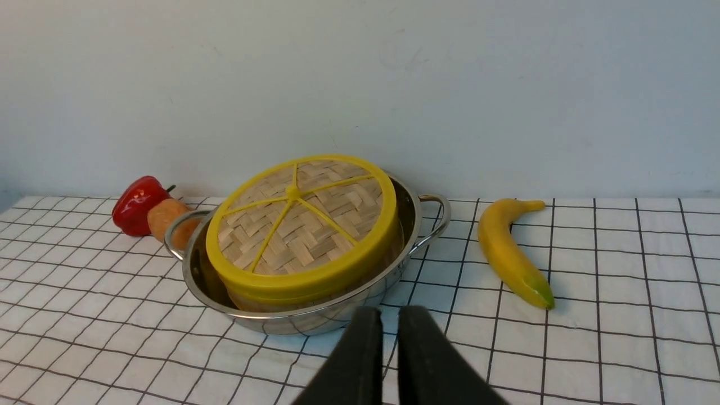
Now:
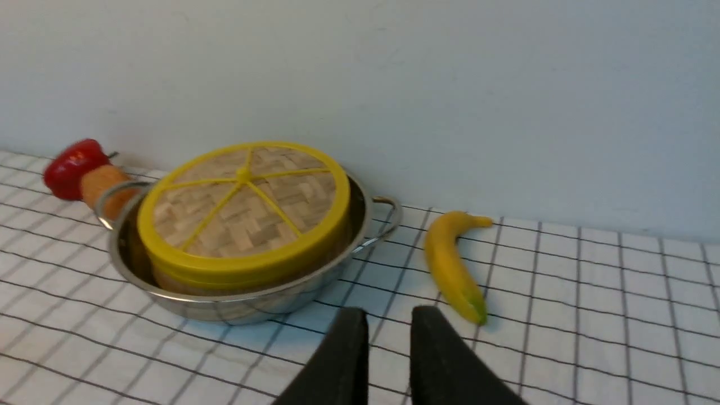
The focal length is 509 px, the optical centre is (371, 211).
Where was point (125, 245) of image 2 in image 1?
[198, 273]
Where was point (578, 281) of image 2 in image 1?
[643, 253]
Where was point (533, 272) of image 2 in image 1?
[595, 250]
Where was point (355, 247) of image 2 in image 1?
[410, 247]
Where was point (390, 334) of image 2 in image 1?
[461, 328]
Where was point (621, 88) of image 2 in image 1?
[662, 51]
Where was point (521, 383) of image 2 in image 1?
[600, 362]
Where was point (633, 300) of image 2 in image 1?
[705, 265]
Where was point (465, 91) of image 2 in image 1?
[500, 79]
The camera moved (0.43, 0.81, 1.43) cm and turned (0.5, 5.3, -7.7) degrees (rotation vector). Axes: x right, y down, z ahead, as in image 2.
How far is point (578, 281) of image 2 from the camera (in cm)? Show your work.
In image 1: (643, 253)
Lens distortion: small
Corrected for the turn = (643, 253) rotated by (-0.5, -5.3, 7.7) degrees = (578, 287)
Shift in y = 287 - 281 = 6 px, too small to triangulate
Depth ≈ 57.2 cm
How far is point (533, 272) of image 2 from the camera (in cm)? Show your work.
In image 1: (595, 250)
Lens distortion: small
Corrected for the turn = (595, 250) rotated by (-0.5, -5.3, 7.7) degrees = (534, 279)
Shift in y = 279 - 272 = 7 px, too small to triangulate
Depth ≈ 58.4 cm
